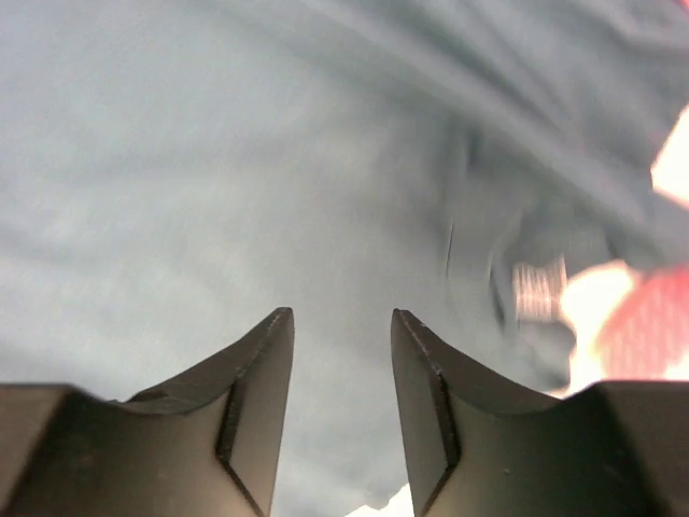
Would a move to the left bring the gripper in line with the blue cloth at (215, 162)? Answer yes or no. Yes
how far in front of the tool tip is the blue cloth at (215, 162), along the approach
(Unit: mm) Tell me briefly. Close to 99 mm.
